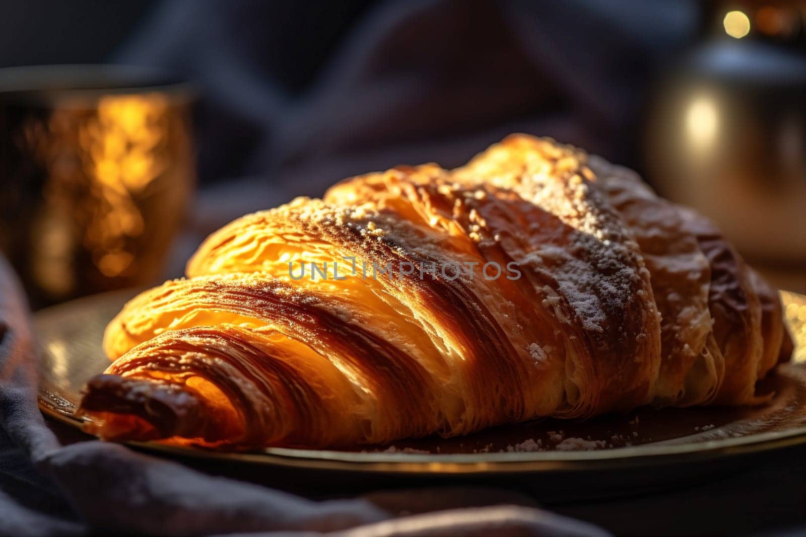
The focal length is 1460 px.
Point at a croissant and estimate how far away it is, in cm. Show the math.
Position in the image: (442, 309)
Endpoints: (108, 353), (756, 275)
Size in pixels = √((756 - 108)² + (353 - 275)²) = 653 px
Physical size ≈ 14.0 cm
Depth = focal length × physical size / size in pixels = 1460 × 14.0 / 653 = 31.3 cm
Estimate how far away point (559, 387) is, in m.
0.314
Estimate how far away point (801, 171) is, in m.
0.440
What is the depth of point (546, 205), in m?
0.336
